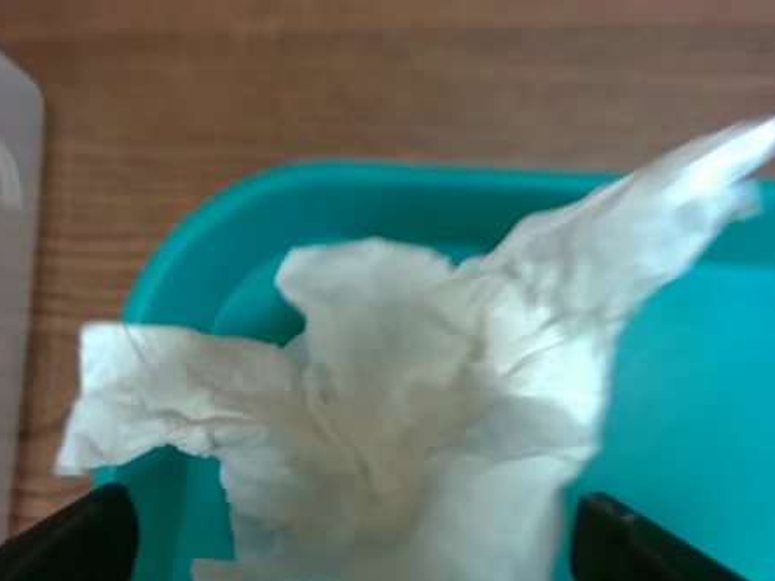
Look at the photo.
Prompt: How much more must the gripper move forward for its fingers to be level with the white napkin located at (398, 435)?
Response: 1.8cm

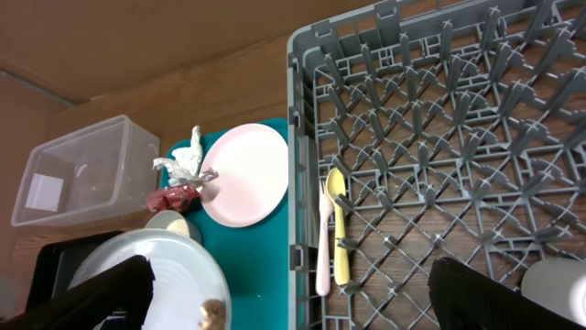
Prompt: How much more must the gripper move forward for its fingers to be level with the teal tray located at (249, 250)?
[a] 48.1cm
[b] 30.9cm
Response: [b] 30.9cm

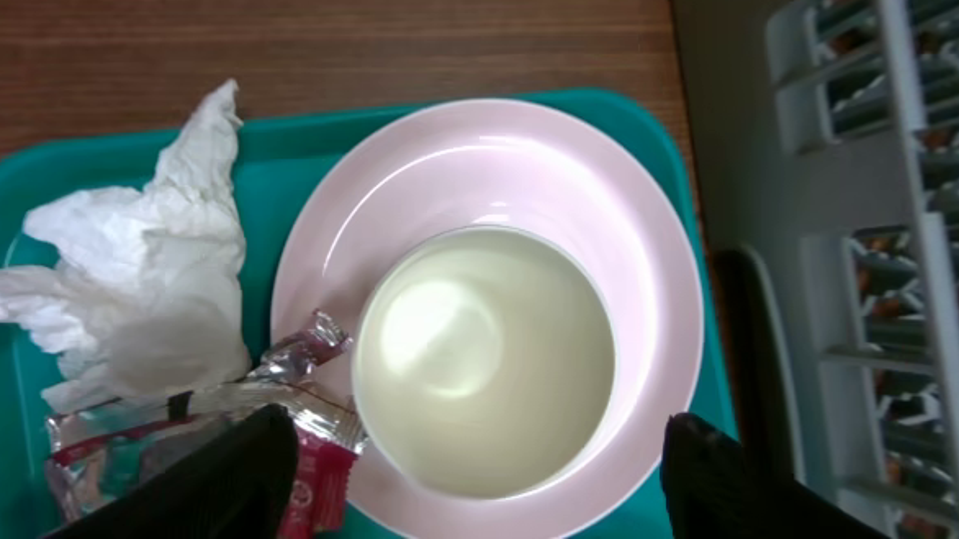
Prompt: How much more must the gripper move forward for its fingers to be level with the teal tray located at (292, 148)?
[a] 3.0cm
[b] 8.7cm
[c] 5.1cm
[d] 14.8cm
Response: [d] 14.8cm

